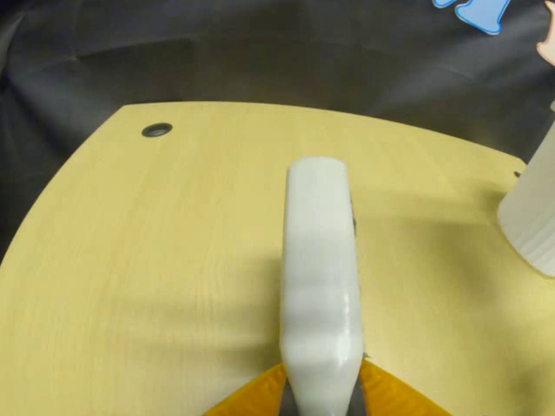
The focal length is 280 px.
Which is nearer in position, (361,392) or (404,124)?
(361,392)

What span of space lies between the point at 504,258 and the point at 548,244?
0.277 feet

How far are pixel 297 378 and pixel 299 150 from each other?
429 millimetres

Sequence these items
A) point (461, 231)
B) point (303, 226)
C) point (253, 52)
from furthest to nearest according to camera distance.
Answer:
1. point (253, 52)
2. point (461, 231)
3. point (303, 226)

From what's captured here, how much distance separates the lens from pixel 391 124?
0.646 meters

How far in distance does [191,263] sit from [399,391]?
23.8 cm

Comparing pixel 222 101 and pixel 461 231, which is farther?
pixel 222 101

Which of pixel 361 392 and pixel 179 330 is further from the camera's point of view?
pixel 179 330

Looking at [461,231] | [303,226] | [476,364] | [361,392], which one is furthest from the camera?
[461,231]

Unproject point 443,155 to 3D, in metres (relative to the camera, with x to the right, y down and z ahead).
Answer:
(0.380, -0.152, 0.561)

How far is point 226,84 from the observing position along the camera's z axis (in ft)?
1.933

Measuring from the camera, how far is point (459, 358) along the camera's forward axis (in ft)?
0.674

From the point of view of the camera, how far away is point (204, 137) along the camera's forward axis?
487 mm

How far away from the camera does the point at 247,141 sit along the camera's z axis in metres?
0.485

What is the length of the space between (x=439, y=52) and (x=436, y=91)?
12.9cm

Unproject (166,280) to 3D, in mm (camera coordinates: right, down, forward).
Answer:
(-114, 79, 257)

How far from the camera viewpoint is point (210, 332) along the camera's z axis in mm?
221

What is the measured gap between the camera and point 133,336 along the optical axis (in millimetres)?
206

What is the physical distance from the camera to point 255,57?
21.03 inches

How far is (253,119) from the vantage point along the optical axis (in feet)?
1.830

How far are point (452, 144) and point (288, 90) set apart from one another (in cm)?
45.6

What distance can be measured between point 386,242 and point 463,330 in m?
0.159

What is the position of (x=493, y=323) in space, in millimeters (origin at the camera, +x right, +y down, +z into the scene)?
(263, 156, 237)
